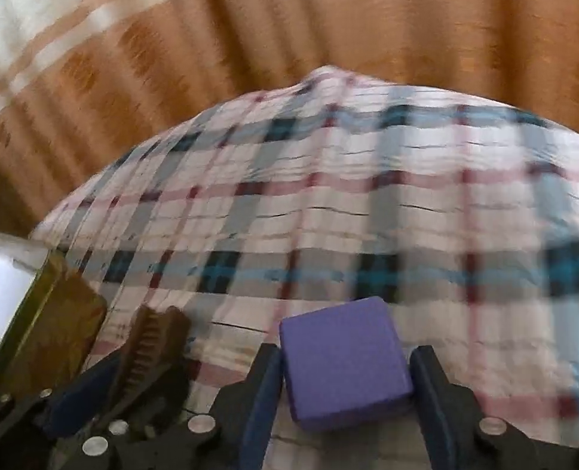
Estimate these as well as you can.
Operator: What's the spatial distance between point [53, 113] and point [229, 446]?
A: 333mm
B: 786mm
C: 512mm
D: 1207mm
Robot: B
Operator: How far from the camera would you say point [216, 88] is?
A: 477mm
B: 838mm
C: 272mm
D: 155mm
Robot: A
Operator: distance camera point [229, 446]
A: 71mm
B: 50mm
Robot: A
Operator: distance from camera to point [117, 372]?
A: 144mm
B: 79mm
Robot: A
